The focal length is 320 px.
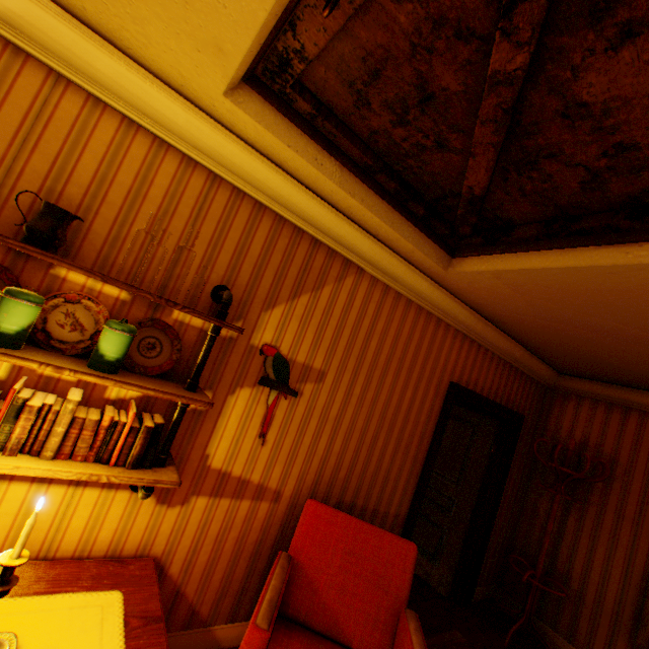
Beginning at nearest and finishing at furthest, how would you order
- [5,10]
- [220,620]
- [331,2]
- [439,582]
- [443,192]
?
[331,2] < [5,10] < [443,192] < [220,620] < [439,582]

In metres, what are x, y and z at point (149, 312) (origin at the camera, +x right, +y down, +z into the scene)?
(-1.01, -0.07, 1.87)

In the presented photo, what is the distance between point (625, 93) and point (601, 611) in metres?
5.09

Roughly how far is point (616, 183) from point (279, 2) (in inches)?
66.4

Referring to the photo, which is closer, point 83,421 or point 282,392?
point 83,421

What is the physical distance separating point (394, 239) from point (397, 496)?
2443 mm

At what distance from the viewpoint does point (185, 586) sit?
2.13m

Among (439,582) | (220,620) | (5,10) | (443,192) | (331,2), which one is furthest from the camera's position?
(439,582)

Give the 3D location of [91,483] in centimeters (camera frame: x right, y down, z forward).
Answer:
(-129, 88, 179)

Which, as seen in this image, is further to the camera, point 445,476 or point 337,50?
point 445,476

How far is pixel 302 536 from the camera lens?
2.25 m

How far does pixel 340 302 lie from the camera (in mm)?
2588

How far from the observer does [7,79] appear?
147cm

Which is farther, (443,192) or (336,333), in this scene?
(336,333)

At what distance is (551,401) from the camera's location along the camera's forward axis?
15.4ft

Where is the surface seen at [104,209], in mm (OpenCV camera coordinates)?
(-1155, -605, 1707)

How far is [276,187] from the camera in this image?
213 cm

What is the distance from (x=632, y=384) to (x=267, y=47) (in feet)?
16.6

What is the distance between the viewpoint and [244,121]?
5.81 ft

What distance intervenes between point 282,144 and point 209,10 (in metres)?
0.68

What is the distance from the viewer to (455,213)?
7.47ft

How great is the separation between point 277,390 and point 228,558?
1211 millimetres

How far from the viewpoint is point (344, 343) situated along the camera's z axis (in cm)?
265
